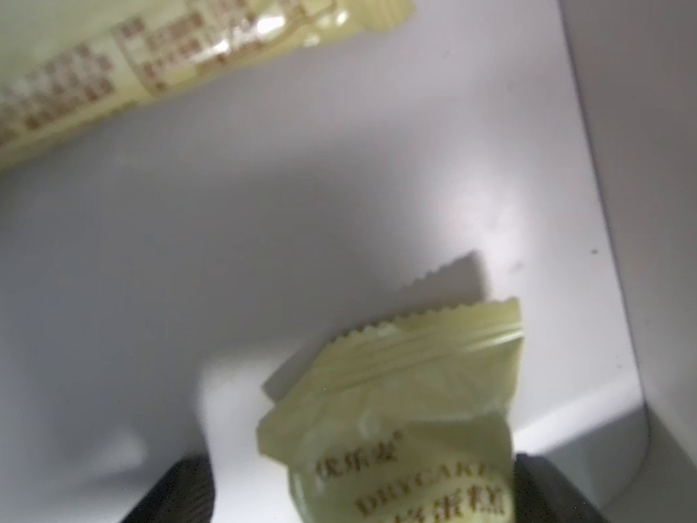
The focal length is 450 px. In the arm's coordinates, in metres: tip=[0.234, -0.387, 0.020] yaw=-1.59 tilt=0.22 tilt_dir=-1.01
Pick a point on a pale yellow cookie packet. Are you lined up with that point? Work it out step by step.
Pale yellow cookie packet: pixel (416, 470)
Spot straight below the gripper: (355, 479)
Offset right in the picture ≈ 0.008 m
Offset up in the picture ≈ 0.018 m
Picture right, in the arm's axes = (cos(yaw), sin(yaw)) = (cos(-1.59), sin(-1.59)) = (-0.019, -1.000)
Picture up, in the arm's axes = (-sin(yaw), cos(yaw)) = (1.000, -0.019)
Move = offset right × picture right + offset up × picture up = 0.008 × (-0.019, -1.000) + 0.018 × (1.000, -0.019) = (0.018, -0.008) m
Goal = tip + move = (0.234, -0.387) + (0.018, -0.008) = (0.252, -0.395) m
Length of the move = √(0.018² + (-0.008)²) = 0.01970 m
Lined up (within 0.02 m)? 0.01970 < 0.02, so yes
